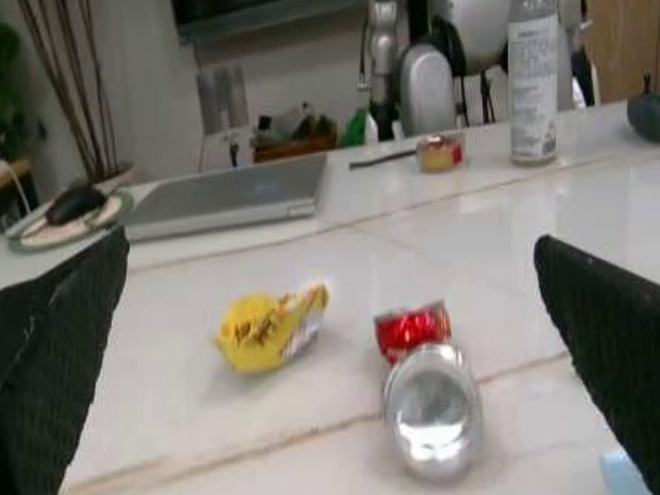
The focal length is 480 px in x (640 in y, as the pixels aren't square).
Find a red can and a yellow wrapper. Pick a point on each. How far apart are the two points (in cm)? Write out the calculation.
Red can: pixel (401, 333), depth ≈ 34.1 cm
Yellow wrapper: pixel (265, 330), depth ≈ 38.1 cm
Gap in the image plane ≈ 9.7 cm
Depth gap = 38.1 - 34.1 = 4.0 cm
Straight-line distance = √(gap in the image plane² + depth gap²) = √(9.7² + 4.0²) = 10.5 cm
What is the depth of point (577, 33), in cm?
92.9
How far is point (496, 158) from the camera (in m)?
0.67
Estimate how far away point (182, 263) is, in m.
0.61
